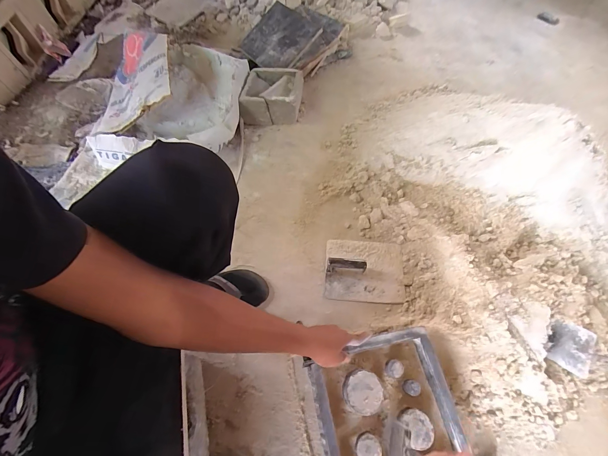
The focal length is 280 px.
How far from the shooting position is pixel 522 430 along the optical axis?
22.53 inches

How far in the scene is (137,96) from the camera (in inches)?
32.03

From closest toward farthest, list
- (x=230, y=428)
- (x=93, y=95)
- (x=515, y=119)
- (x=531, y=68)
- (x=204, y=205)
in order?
(x=204, y=205)
(x=230, y=428)
(x=515, y=119)
(x=93, y=95)
(x=531, y=68)

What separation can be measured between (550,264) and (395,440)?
1.926 ft

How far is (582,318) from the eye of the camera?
2.134 feet

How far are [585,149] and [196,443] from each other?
1002mm

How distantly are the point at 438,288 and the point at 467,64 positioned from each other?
1.02 metres

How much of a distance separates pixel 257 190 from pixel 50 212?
2.136ft

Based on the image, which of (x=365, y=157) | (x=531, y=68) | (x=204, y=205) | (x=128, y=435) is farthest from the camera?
(x=531, y=68)

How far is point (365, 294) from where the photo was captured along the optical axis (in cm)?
71.0

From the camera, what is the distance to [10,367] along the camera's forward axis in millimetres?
233

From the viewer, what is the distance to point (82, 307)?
0.25 meters

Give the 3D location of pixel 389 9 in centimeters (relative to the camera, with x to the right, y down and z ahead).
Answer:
(39.9, -101.5, 128.6)

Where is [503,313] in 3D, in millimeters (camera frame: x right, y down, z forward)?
(440, 189, 609)

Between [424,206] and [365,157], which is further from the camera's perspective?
[365,157]

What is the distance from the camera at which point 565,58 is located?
118.6cm

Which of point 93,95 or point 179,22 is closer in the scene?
point 93,95

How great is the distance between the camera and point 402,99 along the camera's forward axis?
3.321ft

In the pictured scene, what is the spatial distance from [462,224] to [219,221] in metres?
0.69

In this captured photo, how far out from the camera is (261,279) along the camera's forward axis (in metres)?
0.73

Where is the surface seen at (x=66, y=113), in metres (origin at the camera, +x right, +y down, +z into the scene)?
(-0.858, -0.415, 0.998)

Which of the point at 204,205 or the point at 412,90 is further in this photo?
the point at 412,90

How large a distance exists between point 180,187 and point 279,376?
527mm
